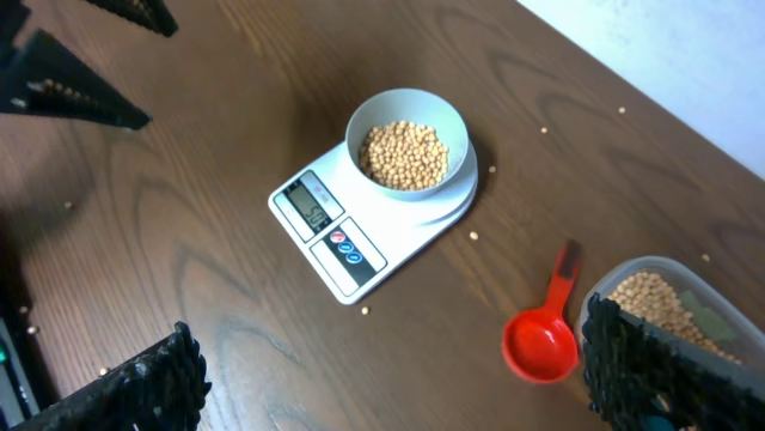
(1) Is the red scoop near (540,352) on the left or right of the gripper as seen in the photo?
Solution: right
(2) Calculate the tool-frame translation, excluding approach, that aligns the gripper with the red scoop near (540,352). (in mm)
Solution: 152mm right and 201mm down
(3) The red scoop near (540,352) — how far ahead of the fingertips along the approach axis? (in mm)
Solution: roughly 207mm
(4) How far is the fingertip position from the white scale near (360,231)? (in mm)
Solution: roughly 314mm
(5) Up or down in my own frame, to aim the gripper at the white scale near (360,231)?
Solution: down
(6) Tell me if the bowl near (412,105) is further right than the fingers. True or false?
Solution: true
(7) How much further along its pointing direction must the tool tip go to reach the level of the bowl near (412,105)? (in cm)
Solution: roughly 35.0cm
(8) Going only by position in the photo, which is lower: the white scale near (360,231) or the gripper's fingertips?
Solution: the gripper's fingertips
